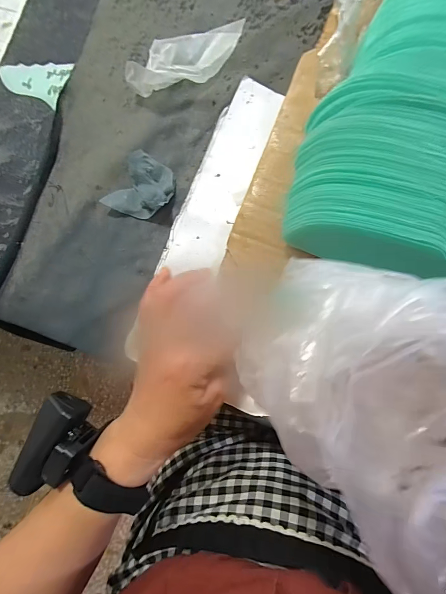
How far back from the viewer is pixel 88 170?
31.4 cm

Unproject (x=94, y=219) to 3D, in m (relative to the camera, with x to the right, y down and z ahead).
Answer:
(-0.133, -0.080, 0.314)

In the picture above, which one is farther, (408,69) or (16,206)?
(16,206)

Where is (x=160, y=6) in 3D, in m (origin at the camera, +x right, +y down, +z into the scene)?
(-0.066, -0.311, 0.326)

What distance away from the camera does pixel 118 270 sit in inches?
12.09

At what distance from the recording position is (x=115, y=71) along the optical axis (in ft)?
1.065

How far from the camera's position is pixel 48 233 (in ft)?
1.037

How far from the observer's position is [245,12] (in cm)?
31.5

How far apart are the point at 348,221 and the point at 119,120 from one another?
25.3 cm

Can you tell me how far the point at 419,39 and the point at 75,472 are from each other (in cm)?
42.5

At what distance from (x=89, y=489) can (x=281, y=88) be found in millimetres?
394

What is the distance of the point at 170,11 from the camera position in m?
0.324

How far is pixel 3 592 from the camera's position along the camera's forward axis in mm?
208

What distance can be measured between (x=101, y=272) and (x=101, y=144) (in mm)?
134

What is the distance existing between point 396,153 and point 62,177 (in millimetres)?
310

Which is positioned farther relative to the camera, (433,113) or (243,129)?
(243,129)

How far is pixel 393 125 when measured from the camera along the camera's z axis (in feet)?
0.748

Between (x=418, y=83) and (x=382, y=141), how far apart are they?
0.161 ft

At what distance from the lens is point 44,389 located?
41.18 inches

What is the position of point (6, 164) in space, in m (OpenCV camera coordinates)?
(-0.232, -0.142, 0.327)

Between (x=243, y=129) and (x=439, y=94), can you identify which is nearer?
(x=439, y=94)
